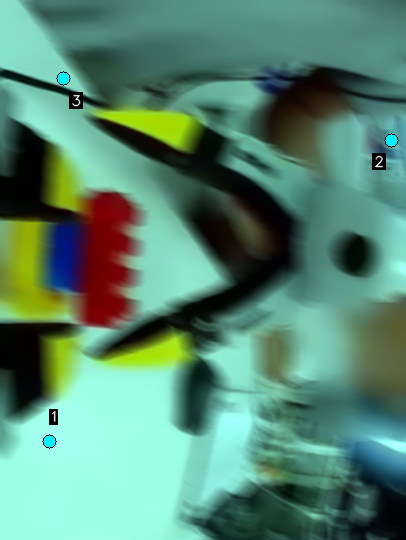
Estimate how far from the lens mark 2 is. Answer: 1177 mm
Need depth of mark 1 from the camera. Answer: 150 mm
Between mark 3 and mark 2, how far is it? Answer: 1607 mm
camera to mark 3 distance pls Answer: 146 mm
